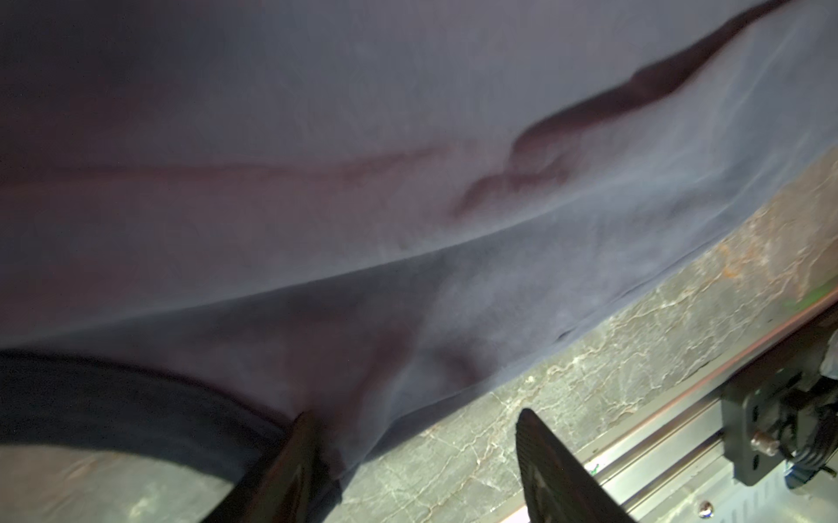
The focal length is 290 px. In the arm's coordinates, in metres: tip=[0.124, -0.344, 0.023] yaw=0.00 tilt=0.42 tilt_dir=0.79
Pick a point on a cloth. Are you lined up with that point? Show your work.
Cloth: at (202, 144)
Going straight down, the gripper lands at: (401, 400)
Offset right in the image ≈ -0.055 m
Offset up in the image ≈ 0.082 m
Image right, in the arm's axes = (cos(yaw), sin(yaw)) = (cos(0.00), sin(0.00)) = (1.000, 0.000)
Image up, in the arm's axes = (-sin(yaw), cos(yaw)) = (0.000, 1.000)
Move = offset right × image right + offset up × image up = -0.055 × (1.000, 0.000) + 0.082 × (0.000, 1.000) = (-0.055, 0.082) m
Goal = tip + move = (0.124, -0.344) + (-0.055, 0.082) = (0.069, -0.262) m
Distance to move = √((-0.055)² + 0.082²) = 0.099 m
Lined up (within 0.02 m)? 0.099 ≥ 0.02, so no
